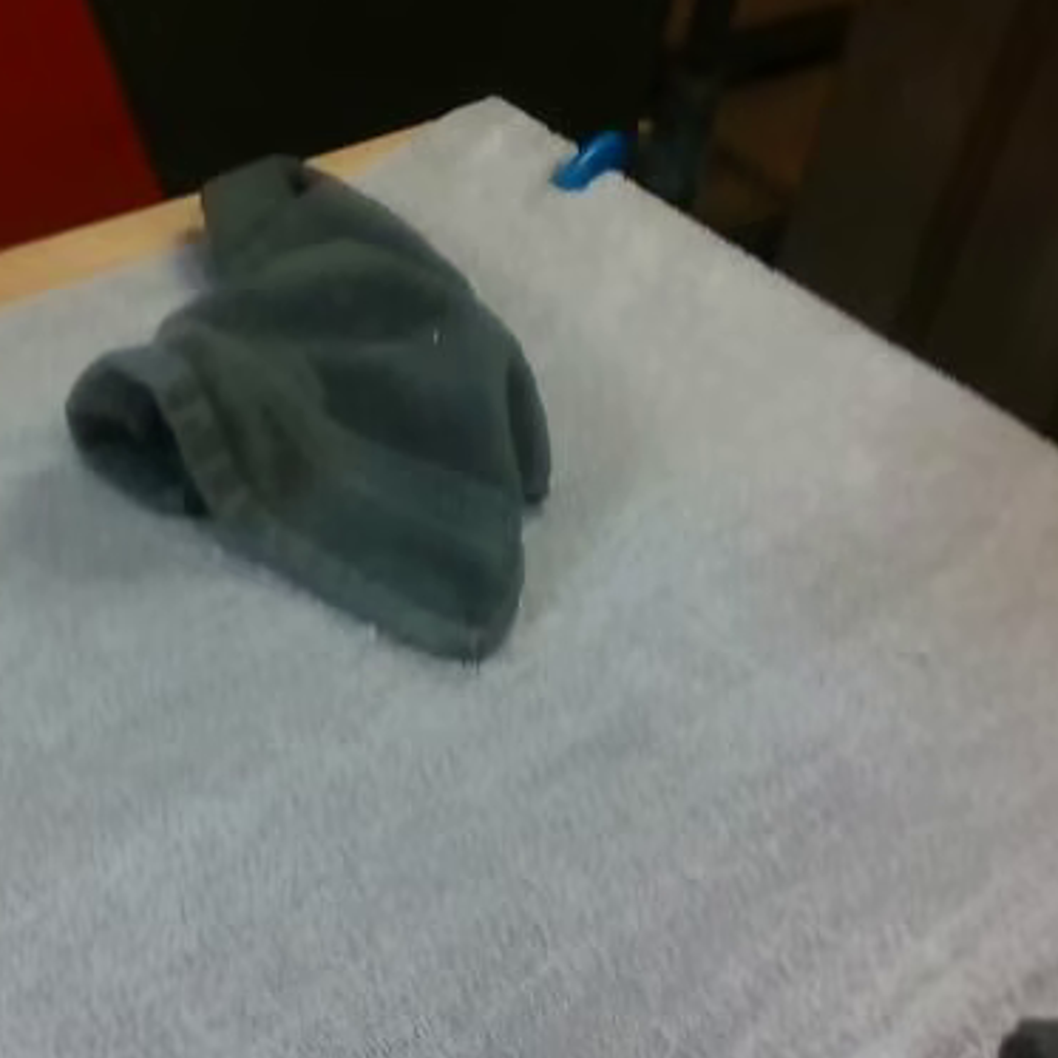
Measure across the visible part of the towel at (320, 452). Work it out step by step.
Real size ~ 12.4 cm
Opposite edges: (260, 566), (429, 248)
Size in pixels = sqrt((429 - 260)**2 + (566 - 248)**2) = 360 px
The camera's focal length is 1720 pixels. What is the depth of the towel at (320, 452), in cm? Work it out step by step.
Depth = focal length * real size / size in pixels = 1720 * 12.4 / 360 = 59.2 cm
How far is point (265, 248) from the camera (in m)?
0.63
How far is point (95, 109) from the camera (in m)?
0.97
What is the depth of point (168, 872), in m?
0.48
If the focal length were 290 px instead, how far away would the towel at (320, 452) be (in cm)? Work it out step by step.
Depth = focal length * real size / size in pixels = 290 * 12.4 / 360 = 10.0 cm
